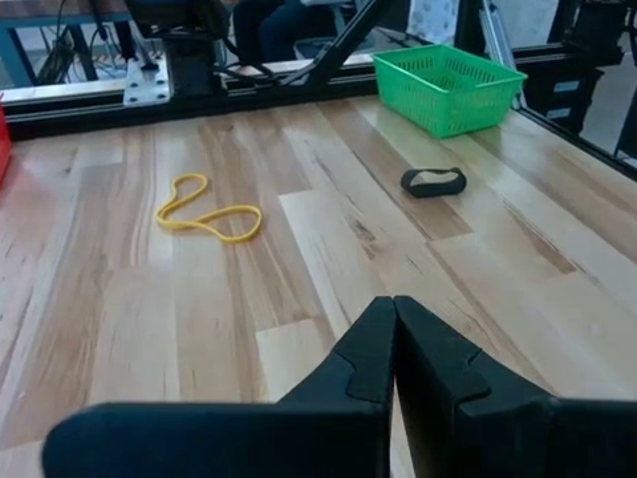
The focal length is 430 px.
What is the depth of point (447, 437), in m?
0.06
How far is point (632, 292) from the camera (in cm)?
28.1
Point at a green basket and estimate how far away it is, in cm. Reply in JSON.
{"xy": [435, 71], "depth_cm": 56.3}
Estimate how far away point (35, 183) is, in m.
0.39
